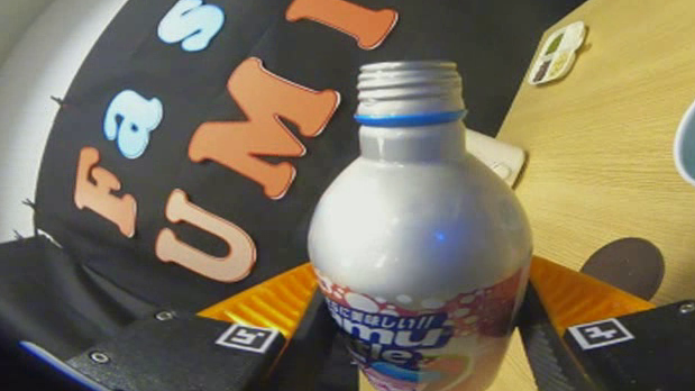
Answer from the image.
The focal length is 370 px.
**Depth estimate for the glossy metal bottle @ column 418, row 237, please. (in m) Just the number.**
0.086

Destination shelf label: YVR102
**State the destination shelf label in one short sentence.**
The destination shelf label is YVR102.

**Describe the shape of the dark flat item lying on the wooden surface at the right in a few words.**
Round, like a disc

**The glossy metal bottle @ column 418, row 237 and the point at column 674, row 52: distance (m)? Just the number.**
0.302

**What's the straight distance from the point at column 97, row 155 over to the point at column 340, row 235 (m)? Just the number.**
1.052

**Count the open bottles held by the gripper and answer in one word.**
One

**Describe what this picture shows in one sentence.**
A gripper with orange fingers holds an open silver bottle with a colourful label, with a wooden table and a black cloth bearing large letters behind it.

